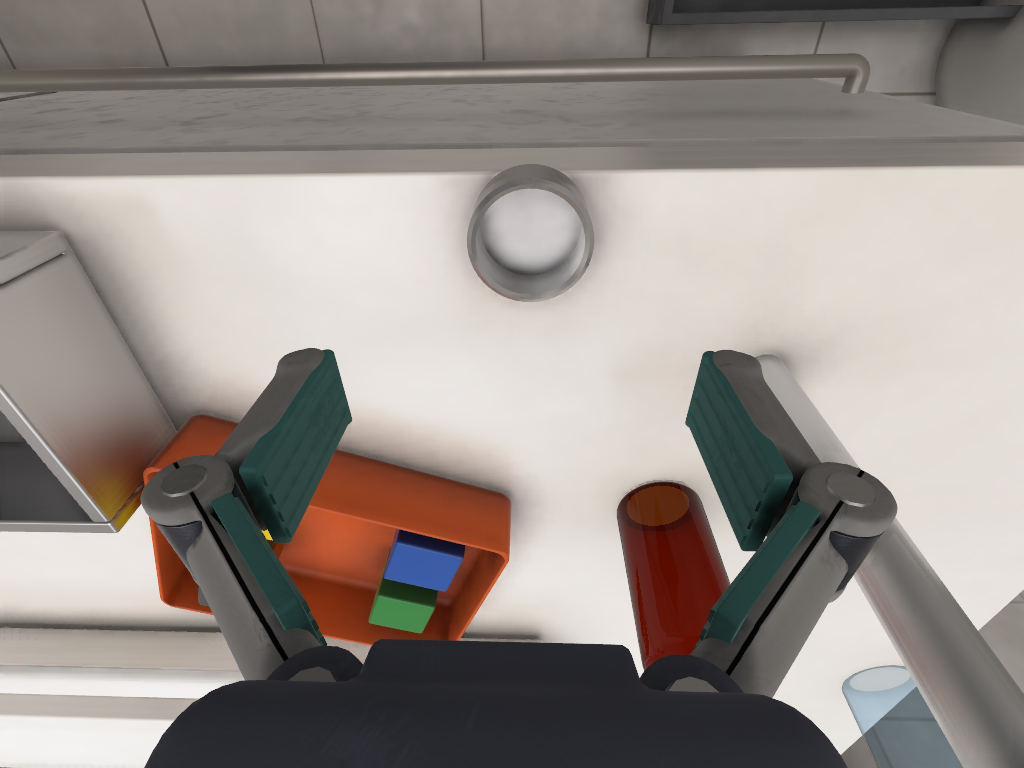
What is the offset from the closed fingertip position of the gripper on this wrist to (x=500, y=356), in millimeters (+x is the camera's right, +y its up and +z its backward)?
(-8, 16, -145)

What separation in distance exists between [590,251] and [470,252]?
5.3 centimetres

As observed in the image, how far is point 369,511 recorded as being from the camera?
299 mm

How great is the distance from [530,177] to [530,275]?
0.182 feet

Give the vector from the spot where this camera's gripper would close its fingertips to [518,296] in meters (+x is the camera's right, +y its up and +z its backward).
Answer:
(0.002, 0.041, -0.094)

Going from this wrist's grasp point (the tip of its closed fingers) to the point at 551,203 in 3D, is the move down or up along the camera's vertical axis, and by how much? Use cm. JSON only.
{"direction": "up", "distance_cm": 8.3}

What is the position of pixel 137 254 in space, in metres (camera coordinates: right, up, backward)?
(-0.191, 0.066, -0.251)

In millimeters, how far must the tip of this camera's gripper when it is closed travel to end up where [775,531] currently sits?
73

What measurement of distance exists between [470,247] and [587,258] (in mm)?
52

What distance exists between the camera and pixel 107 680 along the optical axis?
47.2cm

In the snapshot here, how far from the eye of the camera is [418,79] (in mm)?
392

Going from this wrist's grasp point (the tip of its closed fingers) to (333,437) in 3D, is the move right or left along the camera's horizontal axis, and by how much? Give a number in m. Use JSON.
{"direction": "left", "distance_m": 0.049}

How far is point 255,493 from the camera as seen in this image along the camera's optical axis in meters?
0.099

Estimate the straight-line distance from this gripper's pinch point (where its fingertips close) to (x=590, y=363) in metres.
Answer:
0.153

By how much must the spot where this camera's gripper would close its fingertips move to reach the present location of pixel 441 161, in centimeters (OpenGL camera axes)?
(-3.6, 10.8, -10.2)

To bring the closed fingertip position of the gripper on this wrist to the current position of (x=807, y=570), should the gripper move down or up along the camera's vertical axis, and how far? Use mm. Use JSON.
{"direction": "down", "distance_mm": 31}

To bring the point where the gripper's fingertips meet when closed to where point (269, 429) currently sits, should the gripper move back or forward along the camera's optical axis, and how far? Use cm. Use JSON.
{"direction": "back", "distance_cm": 3.2}

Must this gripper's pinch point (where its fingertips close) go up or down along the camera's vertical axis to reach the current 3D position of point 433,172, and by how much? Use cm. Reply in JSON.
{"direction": "up", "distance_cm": 9.6}

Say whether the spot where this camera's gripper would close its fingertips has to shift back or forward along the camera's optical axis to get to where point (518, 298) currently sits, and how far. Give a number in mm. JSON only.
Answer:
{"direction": "forward", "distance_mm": 94}

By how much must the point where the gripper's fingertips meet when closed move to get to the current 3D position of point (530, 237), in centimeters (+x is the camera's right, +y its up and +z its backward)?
(0.8, 7.1, -9.9)
